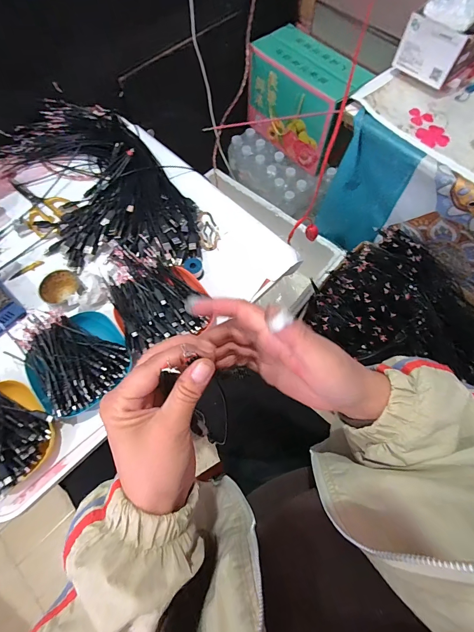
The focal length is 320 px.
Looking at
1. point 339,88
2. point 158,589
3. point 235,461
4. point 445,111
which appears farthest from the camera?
point 339,88

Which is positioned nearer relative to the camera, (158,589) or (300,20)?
(158,589)

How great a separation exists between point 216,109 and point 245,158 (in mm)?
177

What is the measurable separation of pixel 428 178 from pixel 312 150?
403 mm

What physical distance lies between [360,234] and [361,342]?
34.9 cm

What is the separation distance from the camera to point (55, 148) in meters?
0.648

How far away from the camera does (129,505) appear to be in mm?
219

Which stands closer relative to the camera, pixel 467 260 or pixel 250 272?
pixel 250 272

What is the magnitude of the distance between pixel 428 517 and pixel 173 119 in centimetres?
103.5

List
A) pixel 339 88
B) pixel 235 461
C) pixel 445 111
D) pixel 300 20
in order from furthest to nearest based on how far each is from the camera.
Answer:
1. pixel 300 20
2. pixel 339 88
3. pixel 445 111
4. pixel 235 461

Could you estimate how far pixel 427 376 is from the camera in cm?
26.4

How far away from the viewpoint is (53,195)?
0.615 m

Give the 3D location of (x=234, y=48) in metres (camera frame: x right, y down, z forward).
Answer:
(-0.006, -0.705, 0.840)

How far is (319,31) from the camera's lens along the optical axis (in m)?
0.858

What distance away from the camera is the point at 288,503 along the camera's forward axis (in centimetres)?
31.1

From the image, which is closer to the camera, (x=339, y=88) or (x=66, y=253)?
(x=66, y=253)

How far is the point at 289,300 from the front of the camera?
93.9 centimetres

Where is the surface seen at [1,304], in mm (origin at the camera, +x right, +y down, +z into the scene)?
(-359, -18, 485)

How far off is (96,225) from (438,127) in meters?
0.689

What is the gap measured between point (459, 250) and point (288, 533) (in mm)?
710

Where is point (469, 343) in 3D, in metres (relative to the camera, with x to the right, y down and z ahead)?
(0.546, 0.064, 0.749)

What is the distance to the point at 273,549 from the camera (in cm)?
24.6

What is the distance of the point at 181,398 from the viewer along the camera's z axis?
0.225 metres
